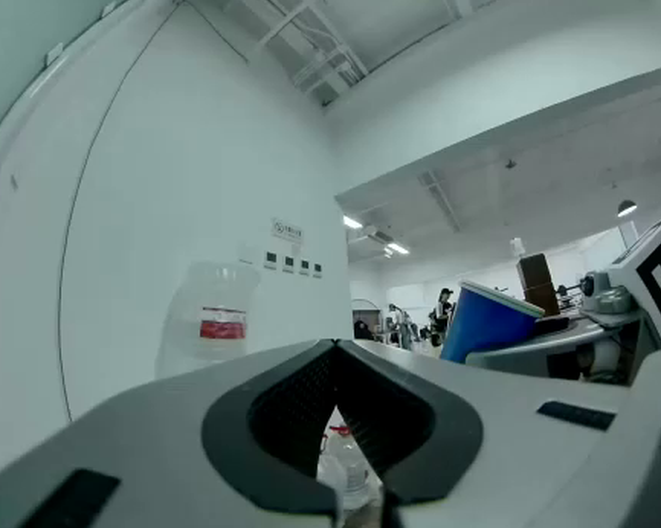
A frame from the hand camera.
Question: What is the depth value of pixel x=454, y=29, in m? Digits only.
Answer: 1.37

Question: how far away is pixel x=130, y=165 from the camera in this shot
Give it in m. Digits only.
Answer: 0.74

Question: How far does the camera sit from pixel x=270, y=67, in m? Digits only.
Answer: 1.61

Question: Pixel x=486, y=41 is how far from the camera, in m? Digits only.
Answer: 1.20

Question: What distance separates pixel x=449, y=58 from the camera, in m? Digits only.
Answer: 1.43

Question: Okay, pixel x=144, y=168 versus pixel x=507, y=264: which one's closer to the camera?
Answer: pixel x=144, y=168

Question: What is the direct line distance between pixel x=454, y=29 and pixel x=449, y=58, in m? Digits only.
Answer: 0.45

